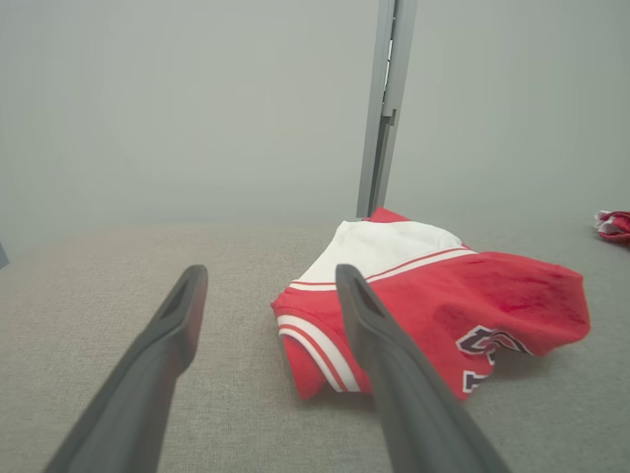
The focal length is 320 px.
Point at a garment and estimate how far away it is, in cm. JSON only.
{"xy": [447, 316], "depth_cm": 19.5}
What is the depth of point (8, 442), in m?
0.20
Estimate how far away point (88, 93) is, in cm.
66.2
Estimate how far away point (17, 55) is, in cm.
62.1
